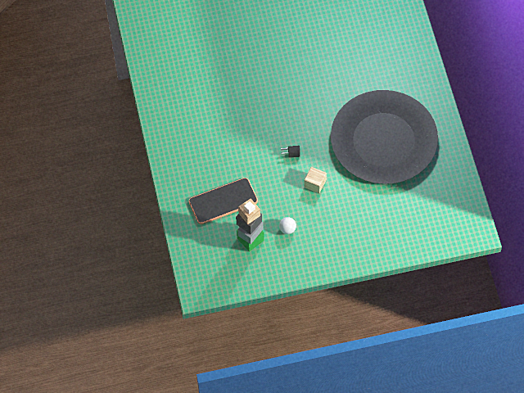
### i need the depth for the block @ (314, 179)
It's roughly 4.18 meters from the lens.

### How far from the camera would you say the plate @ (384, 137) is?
Somewhere near 4.27 meters.

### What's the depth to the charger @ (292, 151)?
About 4.23 meters.

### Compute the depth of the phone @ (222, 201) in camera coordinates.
I'd say 4.19 meters.

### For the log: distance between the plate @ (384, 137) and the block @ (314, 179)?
Estimated: 0.22 meters.

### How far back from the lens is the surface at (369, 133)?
Roughly 4.27 meters.

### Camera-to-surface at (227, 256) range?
Close to 4.13 meters.

